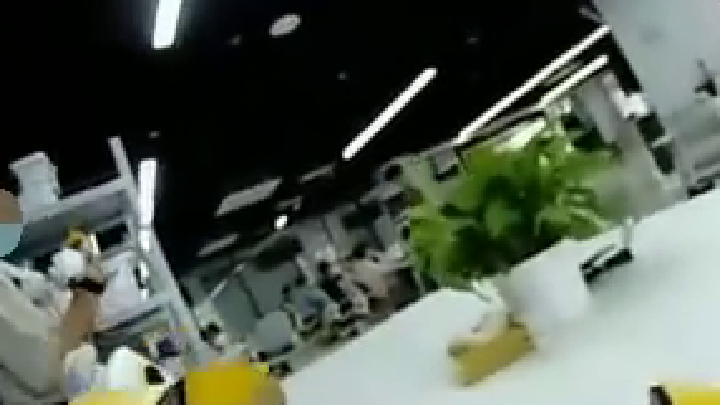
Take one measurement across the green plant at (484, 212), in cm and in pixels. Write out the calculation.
Physical span ≈ 36.8 cm
Opposite edges: (412, 244), (608, 159)
Span in the image = sqrt((608 - 412)^2 + (244 - 159)^2) = 214 px
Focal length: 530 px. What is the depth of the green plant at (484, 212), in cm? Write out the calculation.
Distance = focal length * physical span / span in the image = 530 * 36.8 / 214 = 91.1 cm
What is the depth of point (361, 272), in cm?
530.2
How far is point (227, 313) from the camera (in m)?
5.321
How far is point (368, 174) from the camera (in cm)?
540.6
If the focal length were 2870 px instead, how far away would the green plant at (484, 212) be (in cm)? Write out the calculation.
Distance = focal length * physical span / span in the image = 2870 * 36.8 / 214 = 493.5 cm
